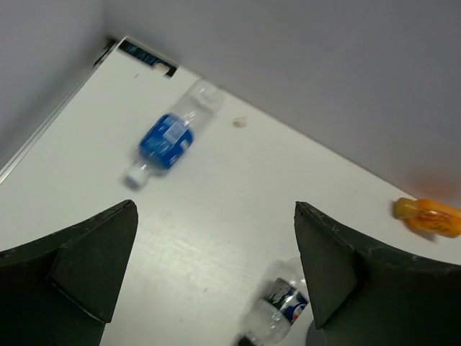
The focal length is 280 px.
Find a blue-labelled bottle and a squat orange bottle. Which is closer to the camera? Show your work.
Blue-labelled bottle: at (173, 133), depth ≈ 42.1 cm
Squat orange bottle: at (429, 215), depth ≈ 54.7 cm
Compare the depths: 42.1 < 54.7
Answer: blue-labelled bottle
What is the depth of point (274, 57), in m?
0.457
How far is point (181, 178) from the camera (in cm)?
46.7
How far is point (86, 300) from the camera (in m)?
0.096
